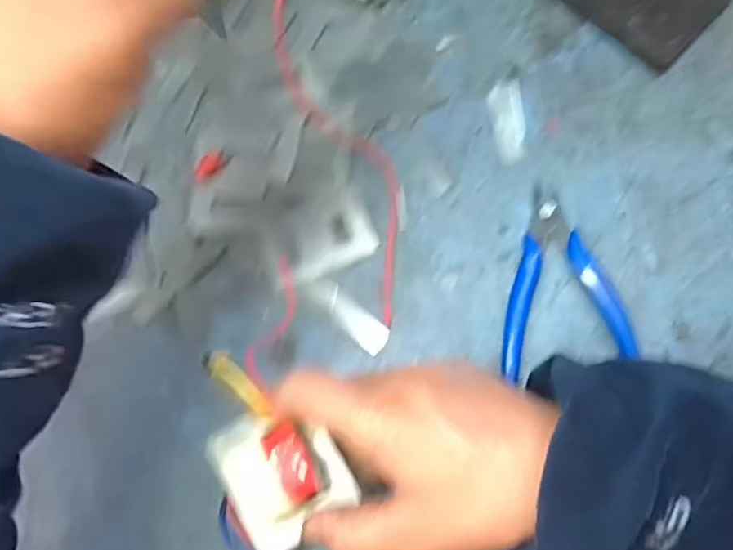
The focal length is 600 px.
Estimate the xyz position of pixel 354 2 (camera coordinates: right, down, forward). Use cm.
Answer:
(-0.4, -17.9, 41.8)

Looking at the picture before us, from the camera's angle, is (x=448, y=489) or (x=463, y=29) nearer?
(x=448, y=489)

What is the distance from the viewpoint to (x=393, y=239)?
1.226 ft

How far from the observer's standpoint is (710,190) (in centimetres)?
34.8

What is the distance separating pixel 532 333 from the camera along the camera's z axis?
0.35 metres

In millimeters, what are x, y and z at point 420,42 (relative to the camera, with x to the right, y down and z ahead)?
(38, -152, 408)

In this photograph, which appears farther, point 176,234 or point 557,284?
point 176,234

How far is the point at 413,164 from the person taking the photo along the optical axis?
1.256ft

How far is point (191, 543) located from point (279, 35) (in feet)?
1.04

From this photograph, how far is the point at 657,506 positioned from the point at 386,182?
0.24 m

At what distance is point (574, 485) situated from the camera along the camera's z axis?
233 millimetres

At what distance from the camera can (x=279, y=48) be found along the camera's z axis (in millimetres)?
416

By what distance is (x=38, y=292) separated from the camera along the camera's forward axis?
21.3cm

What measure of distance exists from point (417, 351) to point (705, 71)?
0.839 feet

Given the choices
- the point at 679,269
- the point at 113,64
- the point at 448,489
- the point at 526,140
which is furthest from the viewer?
the point at 526,140

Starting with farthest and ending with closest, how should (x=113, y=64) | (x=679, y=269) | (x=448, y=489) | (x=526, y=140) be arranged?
1. (x=526, y=140)
2. (x=679, y=269)
3. (x=448, y=489)
4. (x=113, y=64)

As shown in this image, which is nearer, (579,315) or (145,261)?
(579,315)

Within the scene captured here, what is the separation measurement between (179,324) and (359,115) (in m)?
0.17

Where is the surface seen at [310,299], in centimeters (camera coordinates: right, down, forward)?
(-3.2, 1.6, 37.6)

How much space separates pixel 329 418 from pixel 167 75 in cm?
27.6

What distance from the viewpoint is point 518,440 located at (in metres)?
0.25

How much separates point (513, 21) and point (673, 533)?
32.4 cm

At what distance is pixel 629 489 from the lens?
0.23 metres
